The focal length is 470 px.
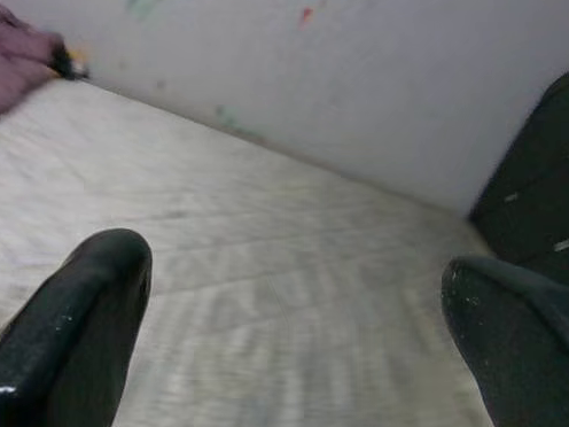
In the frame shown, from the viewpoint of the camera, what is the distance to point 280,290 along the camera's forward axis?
80.4cm

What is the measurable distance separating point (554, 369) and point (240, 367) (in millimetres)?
586

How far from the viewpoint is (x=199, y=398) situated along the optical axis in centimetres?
55.0

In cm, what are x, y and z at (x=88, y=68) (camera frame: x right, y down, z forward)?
(-57.4, -42.5, 135.5)

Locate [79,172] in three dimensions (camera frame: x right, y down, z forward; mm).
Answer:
(-402, -80, 899)

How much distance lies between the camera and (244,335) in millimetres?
676

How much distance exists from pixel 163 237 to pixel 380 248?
20.57 inches

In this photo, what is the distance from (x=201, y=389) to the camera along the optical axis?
0.56 meters

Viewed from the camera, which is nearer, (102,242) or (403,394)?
(102,242)

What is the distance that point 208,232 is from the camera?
881 millimetres

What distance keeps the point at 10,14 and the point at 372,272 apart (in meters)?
1.20

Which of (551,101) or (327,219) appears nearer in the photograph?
(327,219)

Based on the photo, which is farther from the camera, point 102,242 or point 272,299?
point 272,299

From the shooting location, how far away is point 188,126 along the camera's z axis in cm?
133.0

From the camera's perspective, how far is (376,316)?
84.3 centimetres

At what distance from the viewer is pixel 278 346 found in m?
0.68

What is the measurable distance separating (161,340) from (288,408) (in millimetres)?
189

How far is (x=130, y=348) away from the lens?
0.304 feet

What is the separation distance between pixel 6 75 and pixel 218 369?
0.92m

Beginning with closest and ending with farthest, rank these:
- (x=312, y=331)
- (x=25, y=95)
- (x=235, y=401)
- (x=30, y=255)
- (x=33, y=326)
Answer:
(x=33, y=326) < (x=235, y=401) < (x=30, y=255) < (x=312, y=331) < (x=25, y=95)

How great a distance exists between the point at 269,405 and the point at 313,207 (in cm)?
64.5

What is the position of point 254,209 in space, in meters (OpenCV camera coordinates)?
(-0.069, -0.008, 1.029)

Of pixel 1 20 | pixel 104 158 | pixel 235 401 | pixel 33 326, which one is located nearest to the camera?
pixel 33 326
